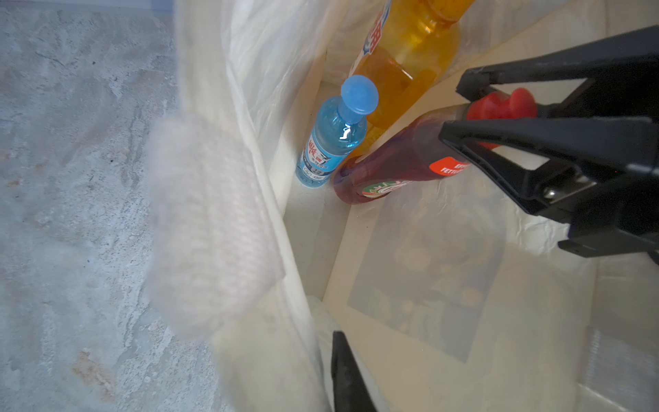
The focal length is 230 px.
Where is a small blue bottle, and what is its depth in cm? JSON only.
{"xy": [337, 136], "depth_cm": 20.8}
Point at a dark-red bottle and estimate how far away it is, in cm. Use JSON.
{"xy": [413, 158], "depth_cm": 17.9}
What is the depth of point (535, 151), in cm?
11.0
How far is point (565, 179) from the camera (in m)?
0.12
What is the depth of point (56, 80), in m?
0.27
